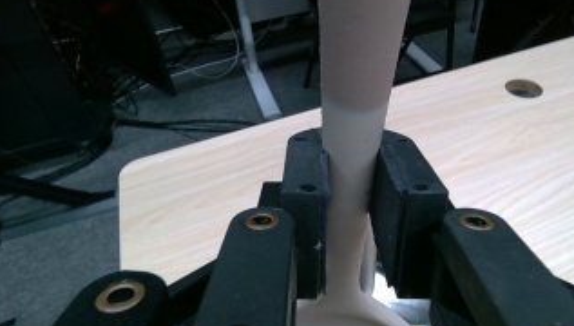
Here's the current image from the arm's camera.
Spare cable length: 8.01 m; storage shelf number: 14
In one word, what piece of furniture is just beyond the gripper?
Table
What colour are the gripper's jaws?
Black
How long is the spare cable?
8.01 m
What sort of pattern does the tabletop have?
It has a pale, streaky wood-grain pattern.
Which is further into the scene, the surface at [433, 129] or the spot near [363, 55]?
The surface at [433, 129]
